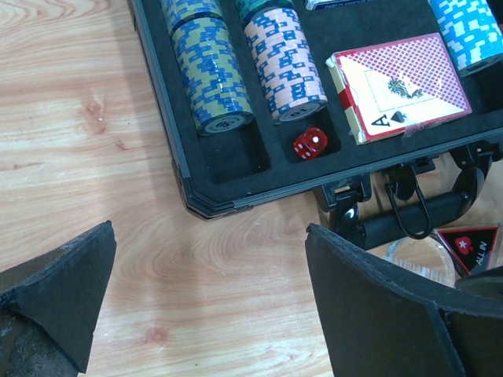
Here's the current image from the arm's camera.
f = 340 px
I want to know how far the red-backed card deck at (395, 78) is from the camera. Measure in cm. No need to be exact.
Approx. 24 centimeters.

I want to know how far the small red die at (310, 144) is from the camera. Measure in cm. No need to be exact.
Approx. 23 centimeters.

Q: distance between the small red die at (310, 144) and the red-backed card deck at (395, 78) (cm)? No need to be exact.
Approx. 8 centimeters.

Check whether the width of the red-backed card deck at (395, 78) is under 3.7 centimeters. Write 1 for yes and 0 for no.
0

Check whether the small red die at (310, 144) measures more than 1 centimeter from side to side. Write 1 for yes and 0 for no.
1

